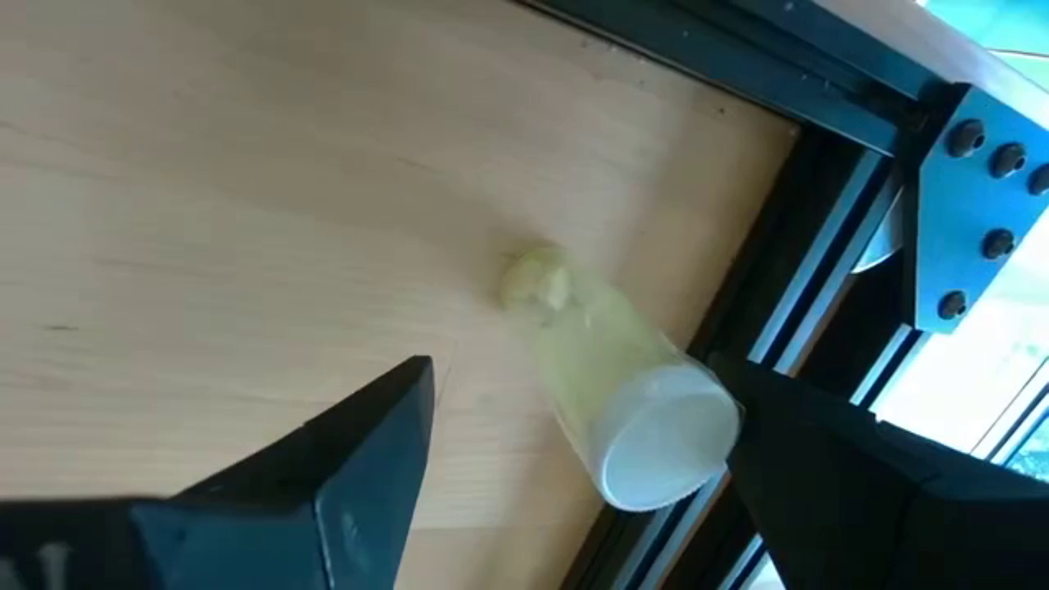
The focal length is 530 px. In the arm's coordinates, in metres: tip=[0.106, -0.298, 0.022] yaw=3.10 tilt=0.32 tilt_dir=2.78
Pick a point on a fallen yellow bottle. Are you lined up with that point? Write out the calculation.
Fallen yellow bottle: at (615, 385)
Spot straight below the gripper: (572, 383)
Offset right in the picture ≈ 0.000 m
Offset up in the picture ≈ 0.012 m
Picture right, in the arm's axes = (cos(yaw), sin(yaw)) = (cos(3.10), sin(3.10)) = (-0.999, 0.042)
Picture up, in the arm's axes = (-sin(yaw), cos(yaw)) = (-0.042, -0.999)
Move = offset right × picture right + offset up × picture up = 0.000 × (-0.999, 0.042) + 0.012 × (-0.042, -0.999) = (-0.001, -0.012) m
Goal = tip + move = (0.106, -0.298) + (-0.001, -0.012) = (0.105, -0.310) m
Length of the move = √((-0.001)² + (-0.012)²) = 0.012 m
Lined up (within 0.02 m)? 0.012 < 0.02, so yes
